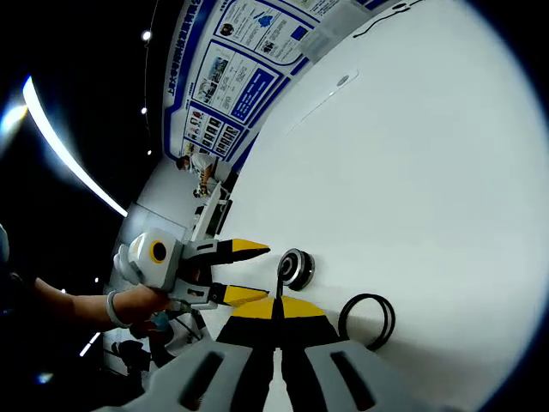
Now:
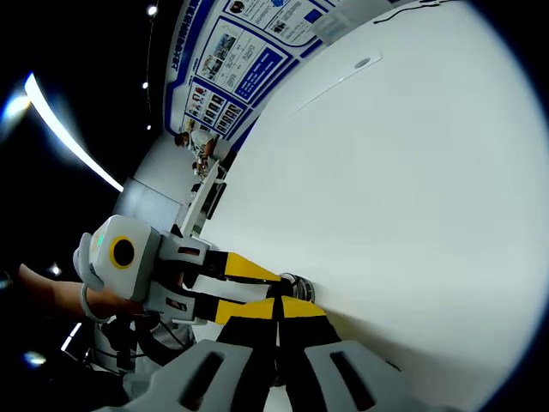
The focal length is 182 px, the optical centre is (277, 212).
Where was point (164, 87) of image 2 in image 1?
[162, 111]
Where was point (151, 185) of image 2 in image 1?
[155, 210]
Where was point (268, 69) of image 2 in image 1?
[261, 90]
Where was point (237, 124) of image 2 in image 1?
[235, 145]
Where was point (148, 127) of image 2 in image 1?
[149, 152]
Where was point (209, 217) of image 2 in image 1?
[218, 232]
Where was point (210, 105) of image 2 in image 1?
[208, 128]
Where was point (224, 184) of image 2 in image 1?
[230, 201]
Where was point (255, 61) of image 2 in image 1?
[248, 82]
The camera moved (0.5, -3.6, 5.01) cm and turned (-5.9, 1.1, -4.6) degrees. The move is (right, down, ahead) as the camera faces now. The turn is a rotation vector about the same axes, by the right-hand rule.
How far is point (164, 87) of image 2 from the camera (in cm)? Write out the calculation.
Same point in image 1: (162, 111)
Lens distortion: too large to triangulate
Depth: about 224.2 cm
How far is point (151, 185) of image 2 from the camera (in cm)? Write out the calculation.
Same point in image 1: (155, 210)
Lens distortion: too large to triangulate
Depth: about 359.1 cm
